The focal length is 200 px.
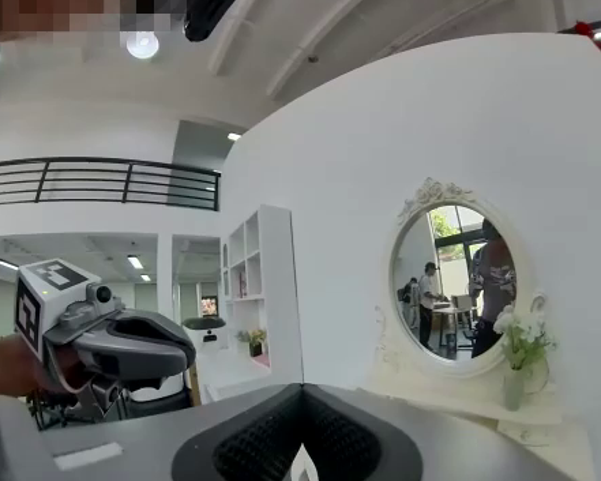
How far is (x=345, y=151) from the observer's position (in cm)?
117.1

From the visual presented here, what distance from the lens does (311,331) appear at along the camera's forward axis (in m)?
1.258

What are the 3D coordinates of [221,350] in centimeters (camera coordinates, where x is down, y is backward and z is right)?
(113.1, -188.7, -84.5)

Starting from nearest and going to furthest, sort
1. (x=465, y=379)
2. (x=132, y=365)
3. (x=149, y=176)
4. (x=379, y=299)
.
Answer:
(x=132, y=365) < (x=465, y=379) < (x=379, y=299) < (x=149, y=176)

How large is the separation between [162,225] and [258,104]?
4.092 meters

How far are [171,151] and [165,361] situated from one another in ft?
15.843

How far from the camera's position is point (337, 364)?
1.032 meters

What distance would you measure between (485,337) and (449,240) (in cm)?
36.5

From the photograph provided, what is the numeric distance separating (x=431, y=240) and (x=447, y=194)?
0.183 m

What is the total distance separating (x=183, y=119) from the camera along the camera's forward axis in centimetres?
411.7

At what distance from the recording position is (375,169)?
98.2 cm

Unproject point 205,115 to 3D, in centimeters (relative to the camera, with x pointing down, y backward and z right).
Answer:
(-292.3, -429.6, -214.2)

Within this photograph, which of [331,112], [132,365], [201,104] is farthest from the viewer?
[201,104]

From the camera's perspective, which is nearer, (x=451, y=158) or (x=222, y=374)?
(x=451, y=158)

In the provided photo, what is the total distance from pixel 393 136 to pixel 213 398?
5.999ft

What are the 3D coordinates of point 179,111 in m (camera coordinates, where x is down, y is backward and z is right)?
(-2.937, -3.975, -2.624)

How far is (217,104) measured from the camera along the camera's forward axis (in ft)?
14.865

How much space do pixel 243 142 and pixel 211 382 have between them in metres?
3.012

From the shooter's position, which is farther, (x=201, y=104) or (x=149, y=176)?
(x=201, y=104)

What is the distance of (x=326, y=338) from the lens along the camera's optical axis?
1132 mm

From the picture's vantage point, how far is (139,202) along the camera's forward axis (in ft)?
9.646

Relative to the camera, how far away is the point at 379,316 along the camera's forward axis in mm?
833

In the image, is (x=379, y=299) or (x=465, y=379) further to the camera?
(x=379, y=299)
